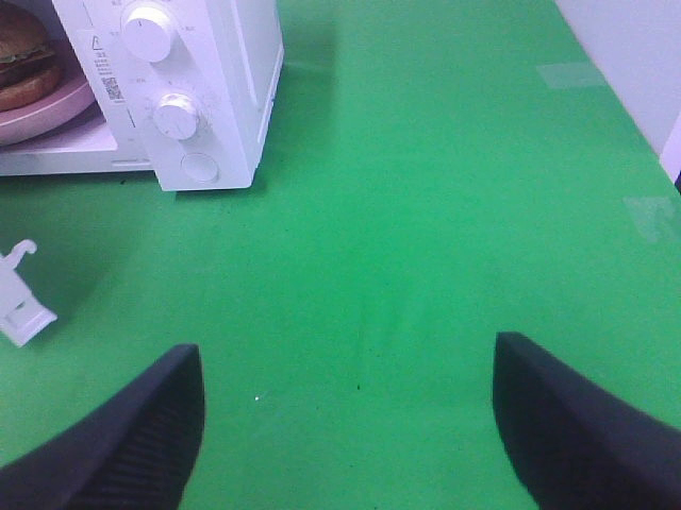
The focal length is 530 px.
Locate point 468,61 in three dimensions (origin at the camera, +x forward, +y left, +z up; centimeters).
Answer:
(69.7, -16.6, 22.8)

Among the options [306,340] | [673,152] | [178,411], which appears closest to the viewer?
[178,411]

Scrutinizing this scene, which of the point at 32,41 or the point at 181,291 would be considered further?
the point at 32,41

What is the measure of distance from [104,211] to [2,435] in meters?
0.231

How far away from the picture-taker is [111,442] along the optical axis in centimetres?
7.7

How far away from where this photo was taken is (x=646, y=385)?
0.383 meters

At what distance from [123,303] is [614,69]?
1.923 ft

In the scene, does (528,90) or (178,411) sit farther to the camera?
(528,90)

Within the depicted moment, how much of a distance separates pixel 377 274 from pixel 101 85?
11.17 inches

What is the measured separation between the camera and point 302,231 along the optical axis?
510 mm

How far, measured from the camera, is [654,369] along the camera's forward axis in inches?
15.39

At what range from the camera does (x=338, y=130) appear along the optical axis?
0.614 metres

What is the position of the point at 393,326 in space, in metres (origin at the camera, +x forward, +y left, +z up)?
(0.431, -0.042, -0.074)

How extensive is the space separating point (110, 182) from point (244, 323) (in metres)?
0.254

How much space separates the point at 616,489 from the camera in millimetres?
73

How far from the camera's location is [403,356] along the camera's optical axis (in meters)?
0.412

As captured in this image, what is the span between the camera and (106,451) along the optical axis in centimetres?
7.5

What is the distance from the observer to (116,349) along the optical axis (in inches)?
17.19

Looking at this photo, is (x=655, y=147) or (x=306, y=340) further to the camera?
(x=655, y=147)

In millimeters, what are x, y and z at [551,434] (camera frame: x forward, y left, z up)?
(94, -37, -35)

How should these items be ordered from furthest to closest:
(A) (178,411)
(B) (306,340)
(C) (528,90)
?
(C) (528,90) > (B) (306,340) > (A) (178,411)

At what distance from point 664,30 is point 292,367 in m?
0.476

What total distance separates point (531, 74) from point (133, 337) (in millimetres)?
544
